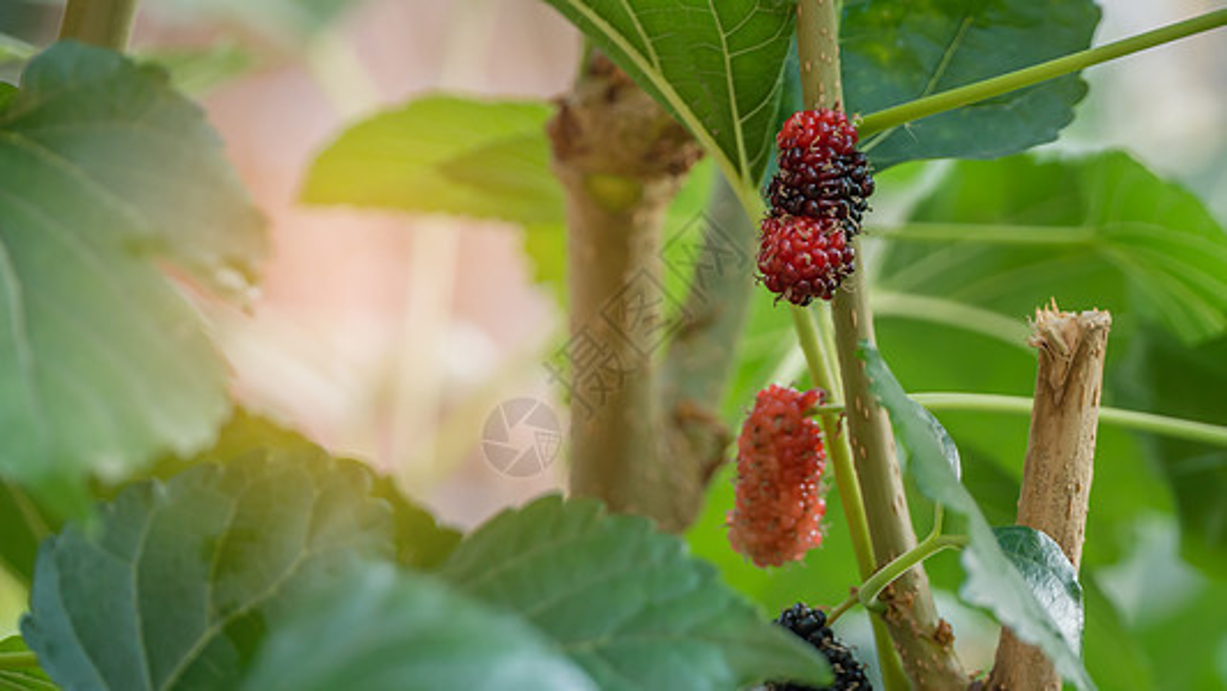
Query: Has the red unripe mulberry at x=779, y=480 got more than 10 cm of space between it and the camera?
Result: yes
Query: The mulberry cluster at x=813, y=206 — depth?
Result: 22.8 cm
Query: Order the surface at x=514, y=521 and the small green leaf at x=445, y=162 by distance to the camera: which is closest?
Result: the surface at x=514, y=521
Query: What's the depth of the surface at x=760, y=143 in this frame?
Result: 24.9 cm
